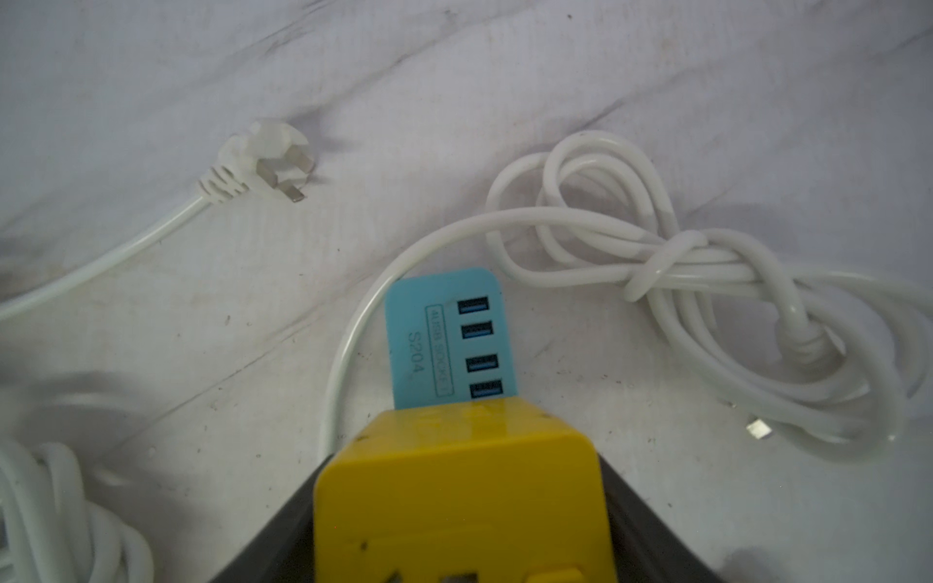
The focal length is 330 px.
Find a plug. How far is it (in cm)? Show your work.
Location: (264, 159)
Edge pixels: (216, 162), (313, 160)
Apparent size = sqrt((313 - 216)**2 + (162 - 160)**2) = 97 px
Real size ~ 4.6 cm
Depth = focal length * real size / apparent size = 330 * 4.6 / 97 = 15.6 cm
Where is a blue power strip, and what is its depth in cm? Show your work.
Location: (445, 314)
Edge pixels: (389, 344), (507, 330)
Apparent size = sqrt((507 - 389)**2 + (344 - 330)**2) = 119 px
Real size ~ 4.9 cm
Depth = focal length * real size / apparent size = 330 * 4.9 / 119 = 13.6 cm
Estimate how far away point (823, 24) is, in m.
0.198
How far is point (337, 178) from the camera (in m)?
0.177
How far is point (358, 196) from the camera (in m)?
0.175
